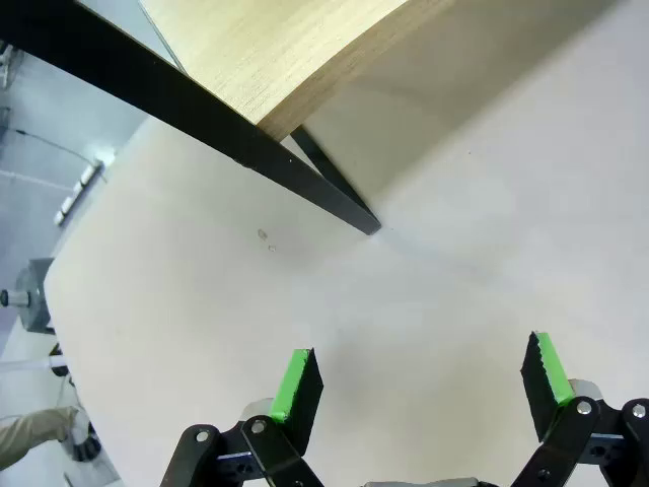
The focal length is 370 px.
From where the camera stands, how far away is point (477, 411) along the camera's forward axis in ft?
0.73

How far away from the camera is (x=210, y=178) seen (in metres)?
0.26

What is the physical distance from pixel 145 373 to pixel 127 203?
5.44 inches

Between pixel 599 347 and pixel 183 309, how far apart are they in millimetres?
315

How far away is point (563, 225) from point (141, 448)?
378 millimetres

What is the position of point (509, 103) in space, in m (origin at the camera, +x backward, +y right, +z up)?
(-0.234, 0.137, 0.107)

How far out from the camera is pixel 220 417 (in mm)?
247

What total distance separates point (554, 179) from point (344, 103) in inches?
6.40

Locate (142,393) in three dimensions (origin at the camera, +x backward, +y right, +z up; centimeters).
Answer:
(-25.7, -14.7, -11.7)

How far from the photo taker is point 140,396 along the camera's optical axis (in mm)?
257

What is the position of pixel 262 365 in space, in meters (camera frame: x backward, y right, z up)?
(-0.246, -0.043, -0.082)

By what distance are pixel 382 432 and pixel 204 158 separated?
0.24 metres

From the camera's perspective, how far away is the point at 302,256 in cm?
24.7

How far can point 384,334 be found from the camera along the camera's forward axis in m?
0.24

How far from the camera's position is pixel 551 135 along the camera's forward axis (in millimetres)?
228

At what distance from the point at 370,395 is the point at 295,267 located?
101 millimetres

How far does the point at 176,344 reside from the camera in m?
0.26

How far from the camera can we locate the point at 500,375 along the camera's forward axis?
223mm
